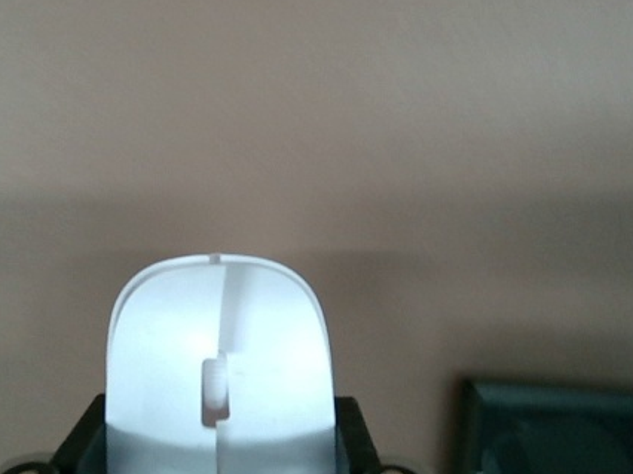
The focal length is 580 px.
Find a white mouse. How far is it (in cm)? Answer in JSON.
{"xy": [219, 384], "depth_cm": 13.1}
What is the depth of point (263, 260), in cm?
13.8
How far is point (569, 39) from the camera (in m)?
0.201
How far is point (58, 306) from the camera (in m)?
0.210
